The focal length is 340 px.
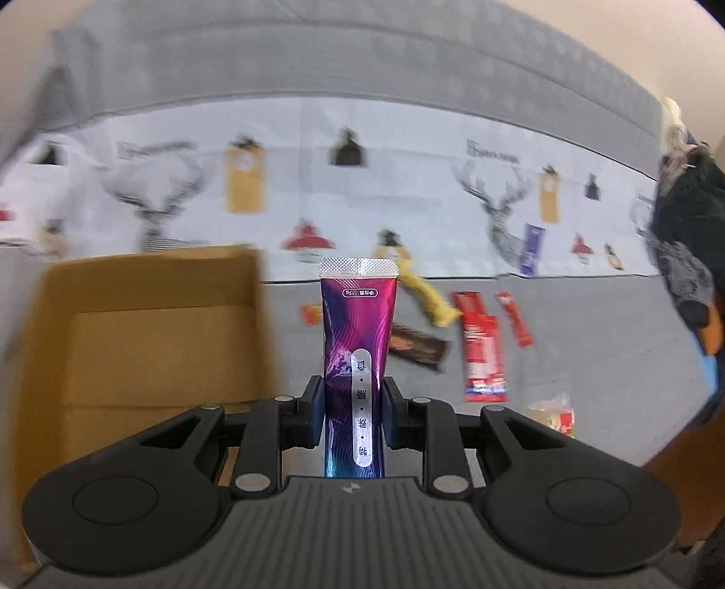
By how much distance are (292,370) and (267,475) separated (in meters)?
0.356

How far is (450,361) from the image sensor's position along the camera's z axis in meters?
0.450

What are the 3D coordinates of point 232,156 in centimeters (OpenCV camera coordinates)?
(-19.3, -23.4, 47.6)

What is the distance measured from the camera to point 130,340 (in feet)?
1.170

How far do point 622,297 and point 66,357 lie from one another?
1.040 m

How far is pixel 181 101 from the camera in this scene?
1.354 feet

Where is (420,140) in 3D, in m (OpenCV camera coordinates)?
(0.114, -0.278, 0.521)

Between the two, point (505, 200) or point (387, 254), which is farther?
point (505, 200)

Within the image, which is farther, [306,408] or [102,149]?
[102,149]

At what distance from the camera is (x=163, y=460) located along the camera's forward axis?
0.061 metres

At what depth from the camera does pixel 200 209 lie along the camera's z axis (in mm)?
495

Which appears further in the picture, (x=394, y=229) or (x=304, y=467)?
(x=394, y=229)

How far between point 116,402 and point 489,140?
720 mm

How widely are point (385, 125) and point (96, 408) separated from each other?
58.4 cm

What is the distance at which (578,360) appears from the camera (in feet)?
1.590

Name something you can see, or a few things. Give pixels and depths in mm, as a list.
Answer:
- purple sachet (356,345): 150 mm
- grey cloth (588,361): 486 mm
- cardboard box (150,345): 361 mm

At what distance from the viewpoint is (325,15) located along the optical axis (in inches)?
15.15

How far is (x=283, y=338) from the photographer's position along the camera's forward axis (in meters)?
0.433
